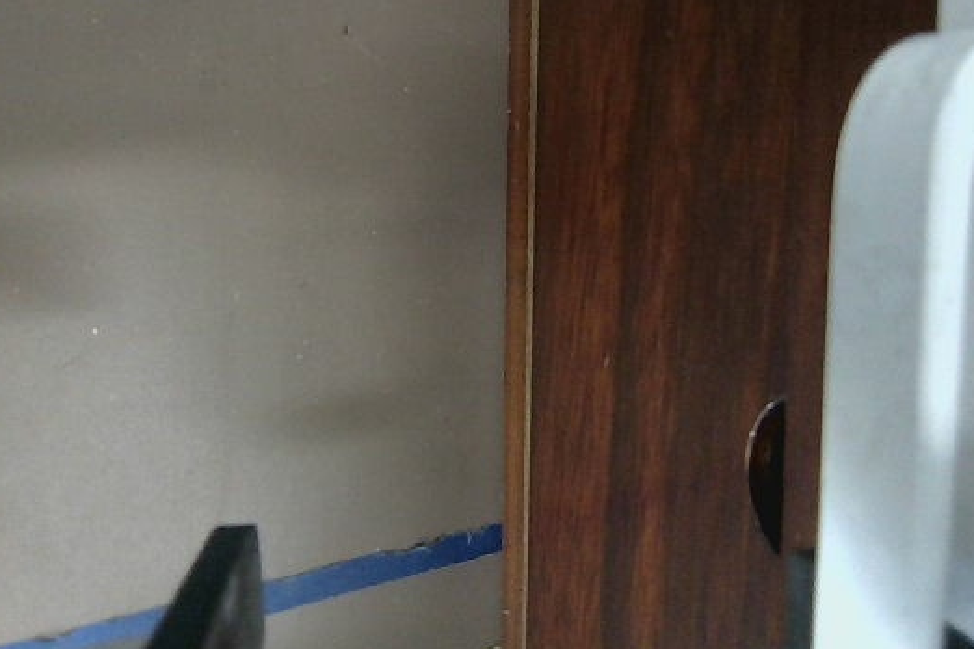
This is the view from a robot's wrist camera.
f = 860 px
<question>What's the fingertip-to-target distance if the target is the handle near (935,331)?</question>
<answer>That's about 9.0cm.</answer>
